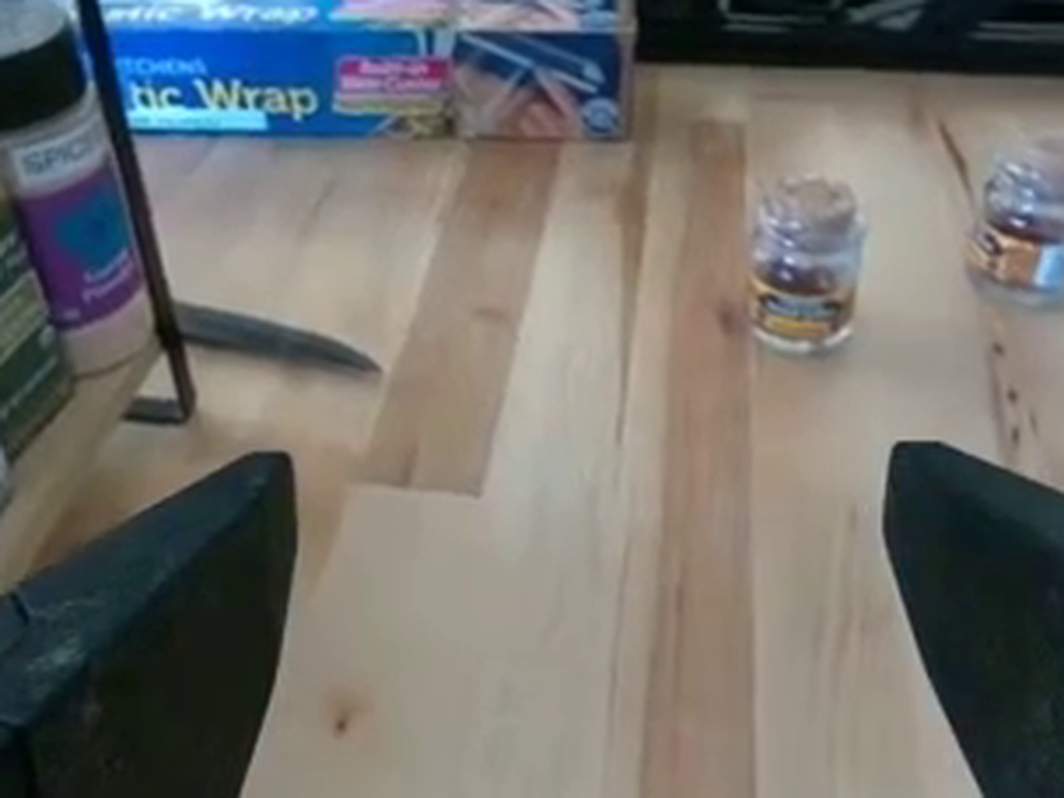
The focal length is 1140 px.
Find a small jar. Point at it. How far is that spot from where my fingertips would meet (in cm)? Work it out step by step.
Where the fingertips would meet: at (584, 496), depth ≈ 11.0 cm
Small jar: at (810, 232), depth ≈ 40.1 cm
Forward = object depth − fingertip depth = 40.1 − 11.0 = 29.1 cm
Right of the fingertips ≈ 10.7 cm
Down from the fingertips ≈ -4.2 cm
Straight-line distance = √(forward² + right² + down²) = √(29.1² + 10.7² + (-4.2)²) = 31.3 cm
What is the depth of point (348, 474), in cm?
38.5
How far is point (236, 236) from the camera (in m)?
0.508
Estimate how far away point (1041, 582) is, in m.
0.081
